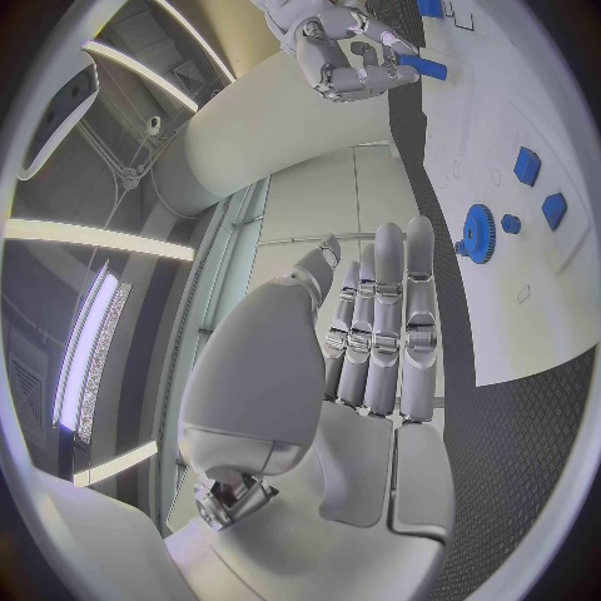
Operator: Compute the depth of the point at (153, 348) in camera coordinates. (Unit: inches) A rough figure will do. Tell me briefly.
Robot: The point at (153, 348) appears at a camera distance of 50 in.
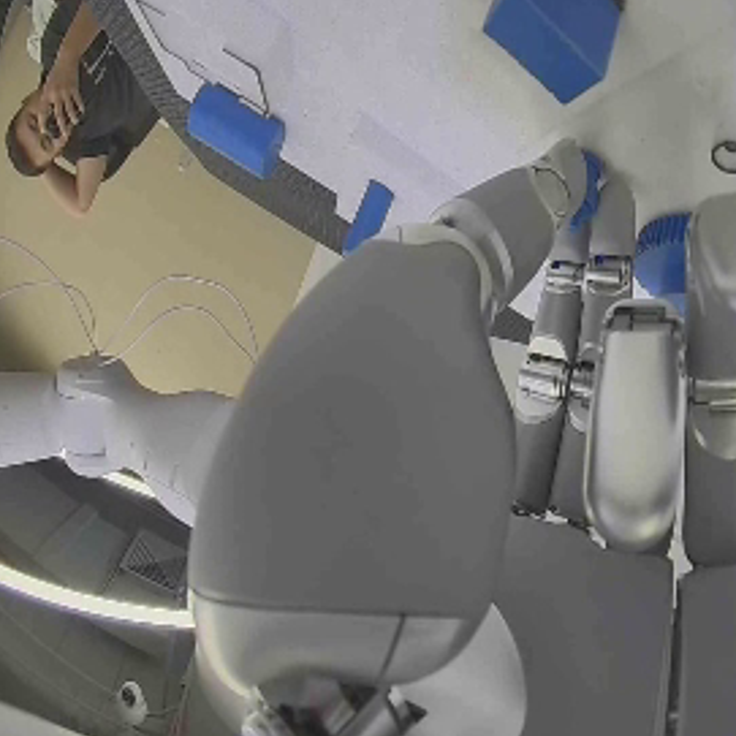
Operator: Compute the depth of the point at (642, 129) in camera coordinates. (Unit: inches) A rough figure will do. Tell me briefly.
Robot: The point at (642, 129) appears at a camera distance of 3 in.
